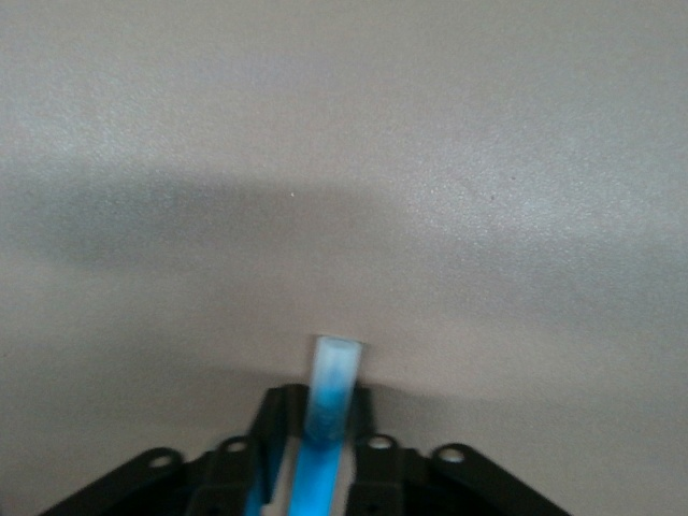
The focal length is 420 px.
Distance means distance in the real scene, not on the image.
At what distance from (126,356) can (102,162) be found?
72mm

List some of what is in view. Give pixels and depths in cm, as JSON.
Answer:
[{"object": "blue marker", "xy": [331, 392], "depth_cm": 14.6}]

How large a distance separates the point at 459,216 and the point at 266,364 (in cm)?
9.0

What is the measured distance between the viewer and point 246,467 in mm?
107

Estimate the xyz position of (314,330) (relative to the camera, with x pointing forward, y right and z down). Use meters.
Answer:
(0.155, -0.012, 0.026)

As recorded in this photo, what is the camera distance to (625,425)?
0.522 ft

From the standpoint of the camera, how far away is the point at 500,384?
157mm

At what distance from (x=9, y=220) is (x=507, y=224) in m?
0.182

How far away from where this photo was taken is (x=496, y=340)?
0.509 feet

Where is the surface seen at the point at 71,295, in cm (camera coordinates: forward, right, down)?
(15.4, -10.3, 1.3)

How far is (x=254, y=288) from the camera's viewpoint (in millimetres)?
153

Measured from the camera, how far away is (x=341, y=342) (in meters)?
0.153

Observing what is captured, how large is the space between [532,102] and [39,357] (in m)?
0.205

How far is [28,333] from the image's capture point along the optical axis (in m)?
0.156

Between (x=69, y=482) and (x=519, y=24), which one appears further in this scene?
(x=69, y=482)

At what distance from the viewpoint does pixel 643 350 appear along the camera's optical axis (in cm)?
15.5
